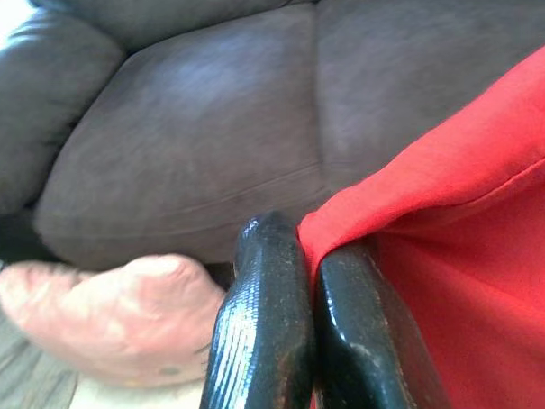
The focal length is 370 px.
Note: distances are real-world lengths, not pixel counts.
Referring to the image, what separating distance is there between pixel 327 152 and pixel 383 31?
0.228 meters

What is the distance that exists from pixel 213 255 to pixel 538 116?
58.5cm

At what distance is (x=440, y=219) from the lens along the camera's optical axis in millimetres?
82

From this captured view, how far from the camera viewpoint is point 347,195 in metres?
0.077

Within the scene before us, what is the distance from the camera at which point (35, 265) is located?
0.691 metres

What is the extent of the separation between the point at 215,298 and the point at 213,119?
31.5cm

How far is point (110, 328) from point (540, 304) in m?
0.641

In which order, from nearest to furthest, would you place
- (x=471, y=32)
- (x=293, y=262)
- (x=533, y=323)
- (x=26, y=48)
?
(x=293, y=262)
(x=533, y=323)
(x=471, y=32)
(x=26, y=48)

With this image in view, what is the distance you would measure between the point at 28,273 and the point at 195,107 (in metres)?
0.442

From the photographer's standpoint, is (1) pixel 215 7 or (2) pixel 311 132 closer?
(2) pixel 311 132

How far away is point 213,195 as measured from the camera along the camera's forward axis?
21.37 inches

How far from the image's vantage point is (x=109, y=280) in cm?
61.4

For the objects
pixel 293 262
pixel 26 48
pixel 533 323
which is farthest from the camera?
pixel 26 48

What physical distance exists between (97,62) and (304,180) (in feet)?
2.069

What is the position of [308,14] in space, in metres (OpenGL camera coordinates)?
(0.074, 0.394, -0.756)

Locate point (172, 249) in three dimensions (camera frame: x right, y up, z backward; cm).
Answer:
(-16.7, -7.5, -61.1)

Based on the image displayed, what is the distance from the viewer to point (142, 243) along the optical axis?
606mm

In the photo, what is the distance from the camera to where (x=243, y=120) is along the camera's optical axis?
550 mm

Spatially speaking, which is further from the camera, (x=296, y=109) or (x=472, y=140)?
(x=296, y=109)

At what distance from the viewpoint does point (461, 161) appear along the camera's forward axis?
71 mm

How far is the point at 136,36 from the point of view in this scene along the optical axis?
0.889 m

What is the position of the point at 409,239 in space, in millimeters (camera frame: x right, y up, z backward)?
(33, -8, -89)

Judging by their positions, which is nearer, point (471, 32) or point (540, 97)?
point (540, 97)
